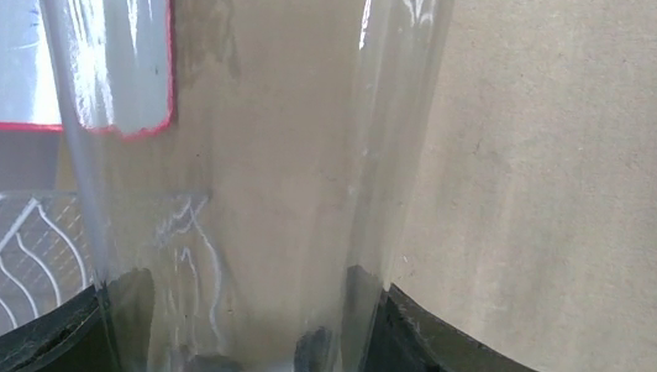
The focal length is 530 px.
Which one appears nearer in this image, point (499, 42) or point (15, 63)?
point (499, 42)

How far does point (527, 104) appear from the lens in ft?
0.789

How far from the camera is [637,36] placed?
214mm

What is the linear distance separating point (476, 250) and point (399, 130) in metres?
0.072

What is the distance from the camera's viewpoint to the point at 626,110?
0.215 meters

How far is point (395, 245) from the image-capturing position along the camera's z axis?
0.281 m

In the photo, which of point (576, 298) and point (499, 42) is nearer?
point (576, 298)

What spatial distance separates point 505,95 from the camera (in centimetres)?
24.7

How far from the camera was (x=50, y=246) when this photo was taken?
1.185ft

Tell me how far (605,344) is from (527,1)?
0.146m

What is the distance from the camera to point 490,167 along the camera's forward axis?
0.250m

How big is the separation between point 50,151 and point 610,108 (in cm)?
57.7

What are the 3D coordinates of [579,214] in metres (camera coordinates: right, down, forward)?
(0.101, 0.012, 0.224)

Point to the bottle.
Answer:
[240,137]

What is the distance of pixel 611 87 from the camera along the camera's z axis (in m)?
0.219

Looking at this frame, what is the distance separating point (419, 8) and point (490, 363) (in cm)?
22.3

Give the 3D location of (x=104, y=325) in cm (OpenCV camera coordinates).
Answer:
(-4.7, 2.9, 10.6)
